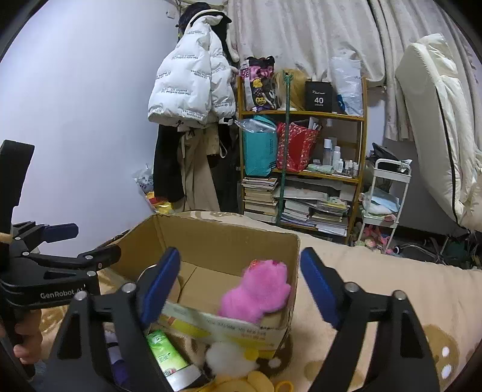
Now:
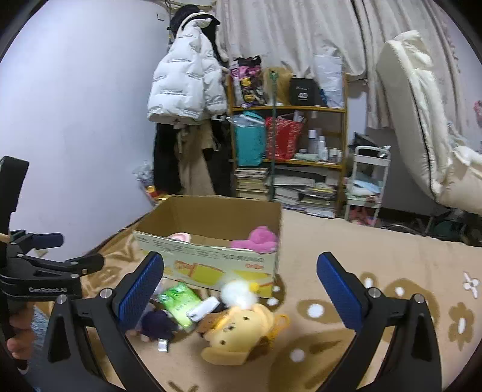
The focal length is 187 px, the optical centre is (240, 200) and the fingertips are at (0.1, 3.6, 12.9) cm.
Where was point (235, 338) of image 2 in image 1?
out of view
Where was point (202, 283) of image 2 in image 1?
[186, 333]
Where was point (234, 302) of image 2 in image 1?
[224, 370]
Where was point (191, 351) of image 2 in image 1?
out of view
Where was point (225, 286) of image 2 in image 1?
[214, 348]
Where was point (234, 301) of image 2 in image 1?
[224, 370]
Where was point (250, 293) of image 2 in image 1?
[246, 360]
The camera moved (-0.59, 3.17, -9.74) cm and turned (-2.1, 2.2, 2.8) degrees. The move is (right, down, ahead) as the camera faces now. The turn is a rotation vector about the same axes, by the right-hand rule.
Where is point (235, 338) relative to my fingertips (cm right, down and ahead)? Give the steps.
Match in image 1: out of view, so can't triangulate
Estimated depth ~ 18.5 cm
Right of the camera ~ -0.7 cm
Down from the camera ~ 17.2 cm
Offset = (right, down, depth) - fingertips = (-0.7, 17.2, 18.5) - (0.1, 3.6, 12.9) = (-0.8, 13.6, 5.6) cm
Would closing now pinch that exact spot? no
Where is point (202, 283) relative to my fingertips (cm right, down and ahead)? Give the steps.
Match in image 1: (186, 333)
Lens distortion: too large to triangulate
Estimated depth ~ 29.7 cm
Right of the camera ~ -6.6 cm
Down from the camera ~ 14.4 cm
Offset = (right, down, depth) - fingertips = (-6.6, 14.4, 29.7) - (0.1, 3.6, 12.9) = (-6.7, 10.8, 16.8) cm
Would closing now pinch that exact spot? no
